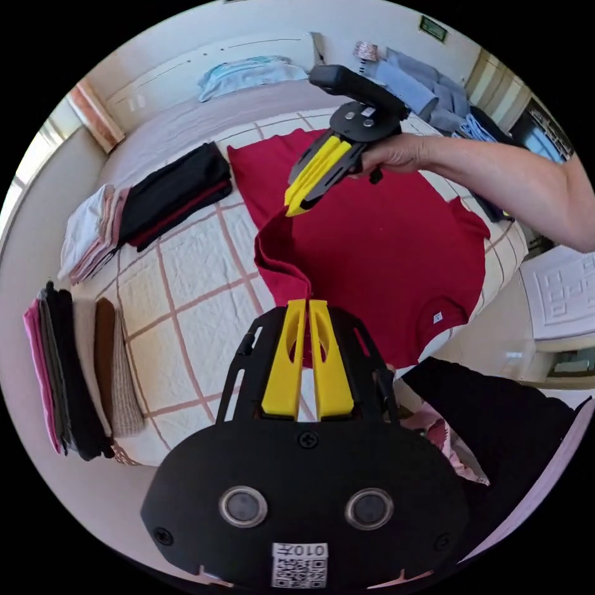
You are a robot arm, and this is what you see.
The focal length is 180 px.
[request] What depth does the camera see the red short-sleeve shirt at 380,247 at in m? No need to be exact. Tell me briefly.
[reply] Around 0.36 m.
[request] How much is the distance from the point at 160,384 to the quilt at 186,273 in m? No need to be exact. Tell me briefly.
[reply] Roughly 0.28 m.
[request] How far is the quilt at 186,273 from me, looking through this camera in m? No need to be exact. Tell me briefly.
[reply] 0.38 m.
